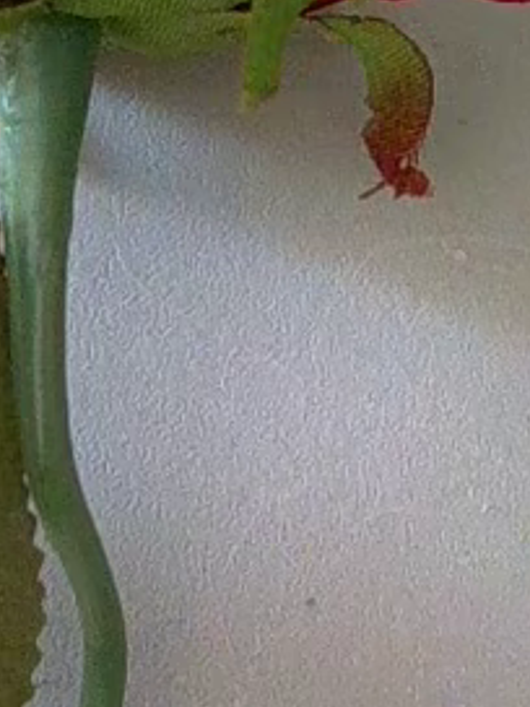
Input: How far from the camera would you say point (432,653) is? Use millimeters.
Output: Approximately 121mm.
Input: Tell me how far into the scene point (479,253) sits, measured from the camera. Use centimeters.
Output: It's 12.6cm away.
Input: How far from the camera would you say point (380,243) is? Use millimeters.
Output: 123mm from the camera.
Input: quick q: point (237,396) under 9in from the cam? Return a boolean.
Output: true
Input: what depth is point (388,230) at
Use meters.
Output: 0.123m or so.
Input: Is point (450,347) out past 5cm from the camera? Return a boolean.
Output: true
